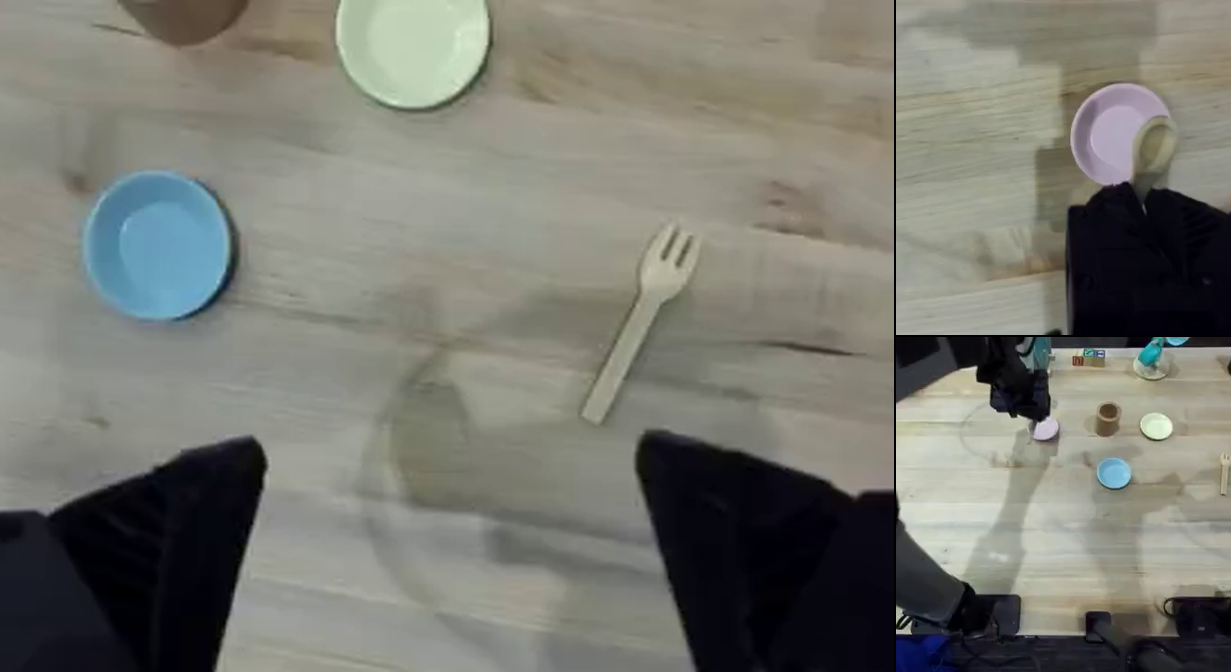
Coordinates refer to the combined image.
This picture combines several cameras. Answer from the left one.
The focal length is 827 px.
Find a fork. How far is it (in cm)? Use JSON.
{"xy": [642, 324], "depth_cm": 43.9}
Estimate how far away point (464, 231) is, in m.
0.44
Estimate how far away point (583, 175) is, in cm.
44.0
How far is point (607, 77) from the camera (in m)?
0.44
